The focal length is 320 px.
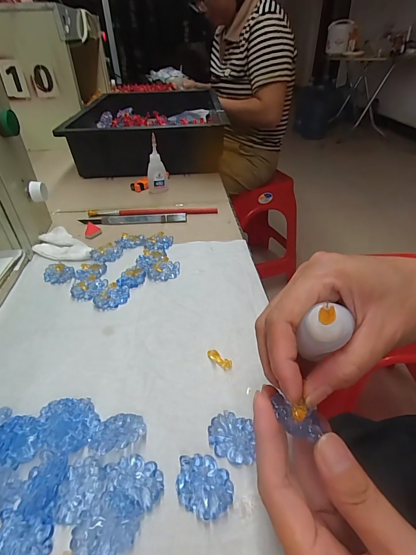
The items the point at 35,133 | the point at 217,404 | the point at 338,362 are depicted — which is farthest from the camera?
the point at 35,133

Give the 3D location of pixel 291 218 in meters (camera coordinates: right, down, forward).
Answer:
(0.333, -0.237, 1.266)

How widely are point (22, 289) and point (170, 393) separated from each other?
0.216m

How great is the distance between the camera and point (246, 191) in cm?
112.7

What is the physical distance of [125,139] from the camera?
548 mm

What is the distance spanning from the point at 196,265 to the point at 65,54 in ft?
1.951

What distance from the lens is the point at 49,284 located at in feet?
1.156

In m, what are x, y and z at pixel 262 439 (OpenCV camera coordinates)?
(0.026, 0.076, 0.149)

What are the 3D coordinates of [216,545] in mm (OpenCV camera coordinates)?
(4, 146, 172)

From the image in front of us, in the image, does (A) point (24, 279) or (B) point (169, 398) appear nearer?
(B) point (169, 398)

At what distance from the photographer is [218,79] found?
101.1cm

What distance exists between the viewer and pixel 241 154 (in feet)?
3.494

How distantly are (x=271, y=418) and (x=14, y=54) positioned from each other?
821 millimetres

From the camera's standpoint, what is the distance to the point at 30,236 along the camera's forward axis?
40.7 cm

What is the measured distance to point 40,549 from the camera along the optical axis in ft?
0.560

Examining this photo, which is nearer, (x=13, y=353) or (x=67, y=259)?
(x=13, y=353)

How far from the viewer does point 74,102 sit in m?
0.705

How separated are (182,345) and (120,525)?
0.437 ft

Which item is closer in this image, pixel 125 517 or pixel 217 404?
pixel 125 517

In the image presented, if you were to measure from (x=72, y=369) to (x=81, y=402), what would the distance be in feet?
0.135

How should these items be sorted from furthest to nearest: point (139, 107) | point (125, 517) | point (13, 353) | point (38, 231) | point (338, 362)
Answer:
point (139, 107)
point (38, 231)
point (13, 353)
point (125, 517)
point (338, 362)

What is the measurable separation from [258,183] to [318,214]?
1229mm

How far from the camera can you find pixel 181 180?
603 millimetres
